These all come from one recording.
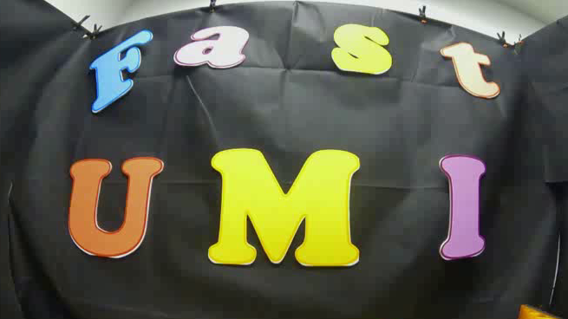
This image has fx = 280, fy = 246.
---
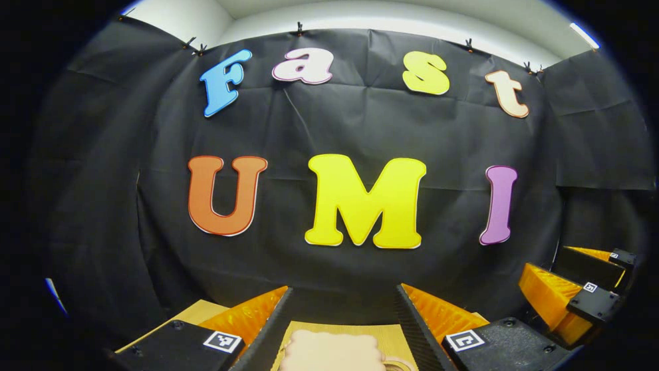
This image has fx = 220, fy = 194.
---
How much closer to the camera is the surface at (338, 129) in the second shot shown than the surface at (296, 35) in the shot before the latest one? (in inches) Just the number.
4.5
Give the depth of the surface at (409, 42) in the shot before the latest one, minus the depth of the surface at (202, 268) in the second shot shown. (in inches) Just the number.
4.3
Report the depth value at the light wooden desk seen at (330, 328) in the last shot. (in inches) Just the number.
20.5
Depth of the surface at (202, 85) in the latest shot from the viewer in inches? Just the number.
27.4
